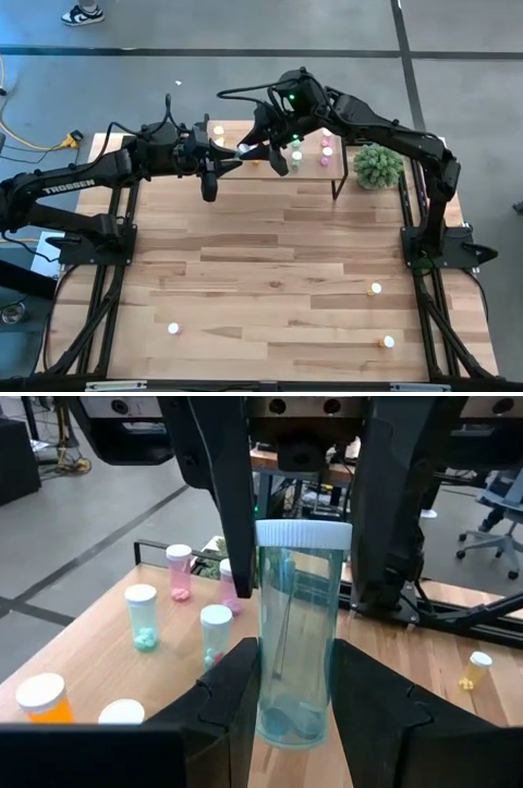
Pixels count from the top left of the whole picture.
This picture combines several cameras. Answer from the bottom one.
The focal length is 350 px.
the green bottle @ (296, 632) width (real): 22 mm
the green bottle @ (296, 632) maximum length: 65 mm
